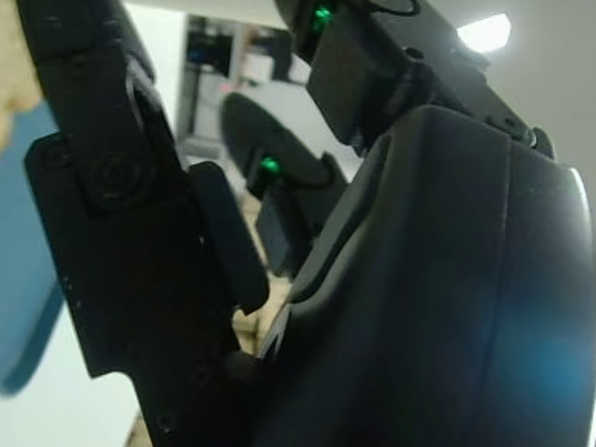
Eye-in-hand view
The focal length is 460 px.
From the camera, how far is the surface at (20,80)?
17.8 centimetres
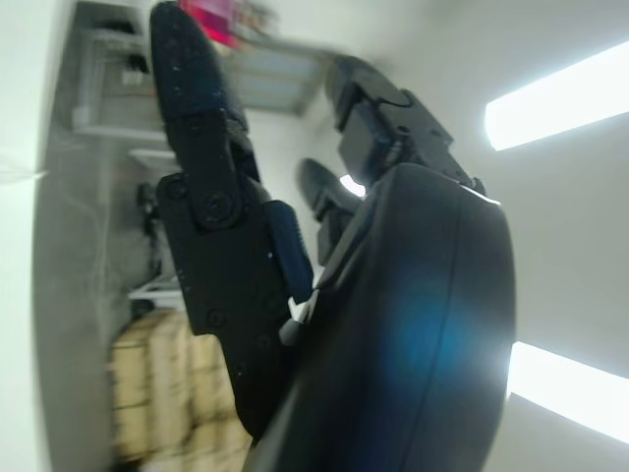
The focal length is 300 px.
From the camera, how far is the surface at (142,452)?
270.5 centimetres
